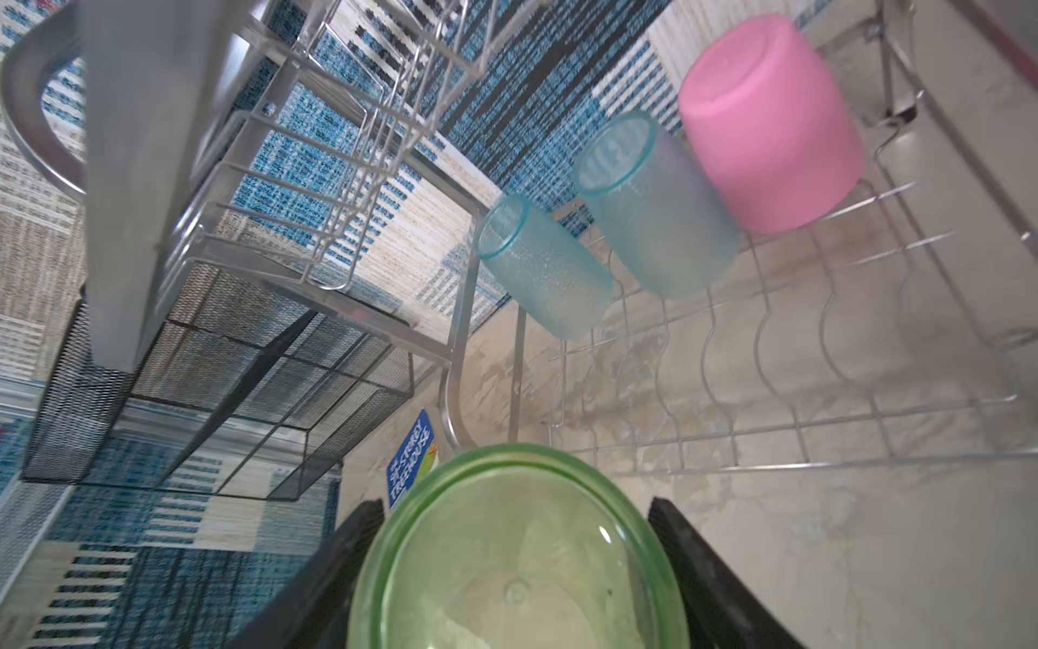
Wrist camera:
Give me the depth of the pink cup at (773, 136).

19.9 centimetres

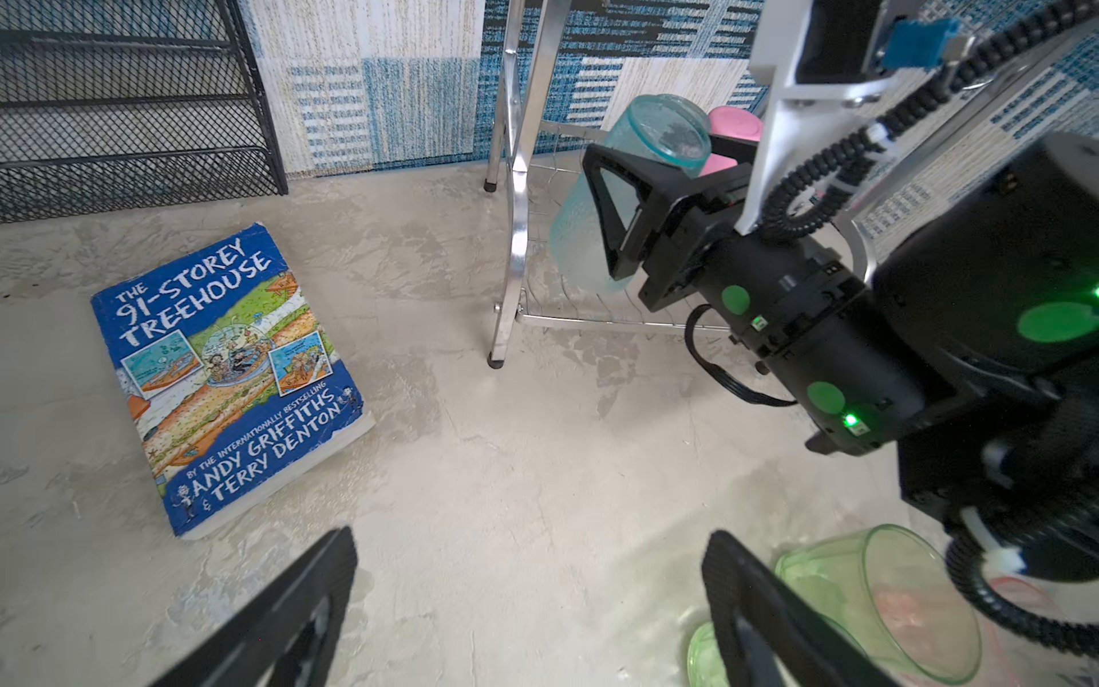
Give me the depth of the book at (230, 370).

28.6 centimetres

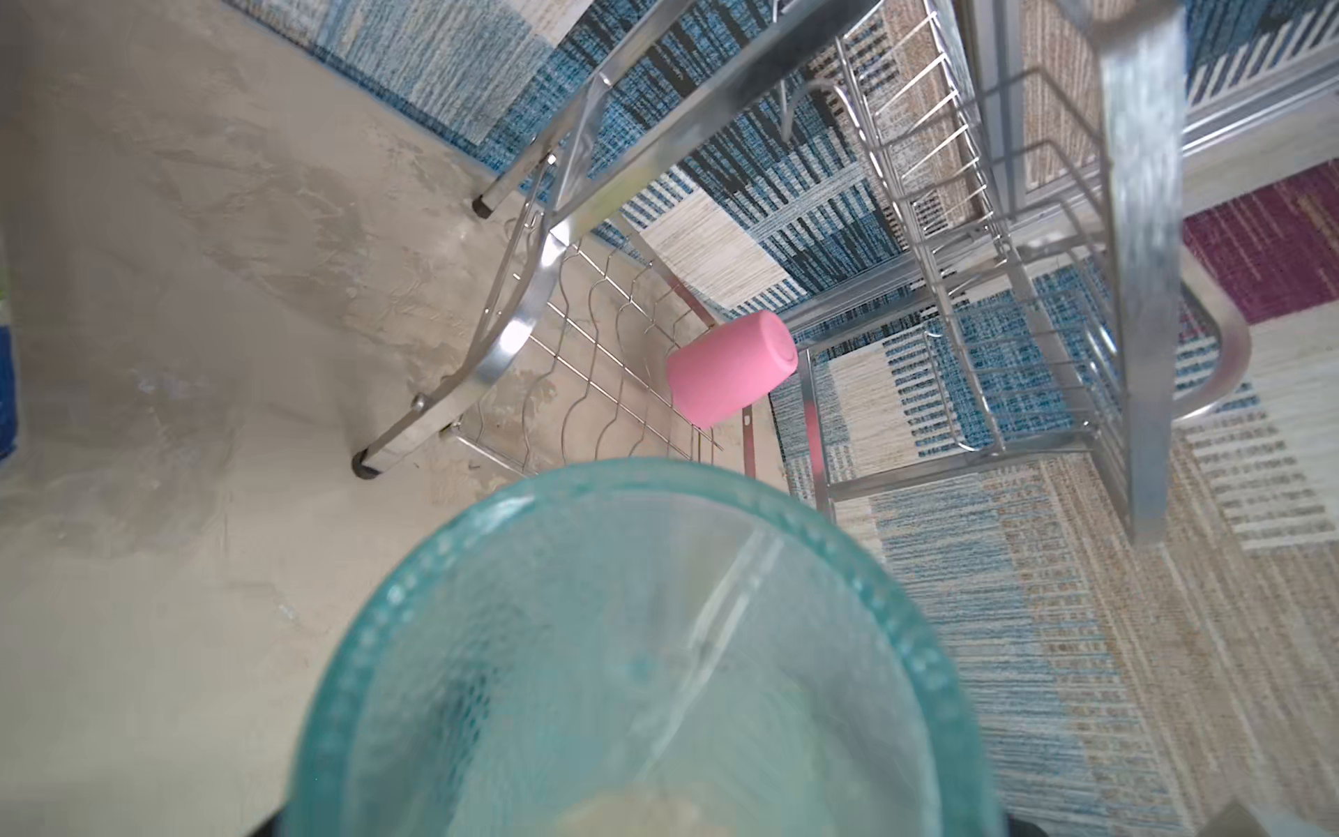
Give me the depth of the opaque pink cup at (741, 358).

40.3 centimetres

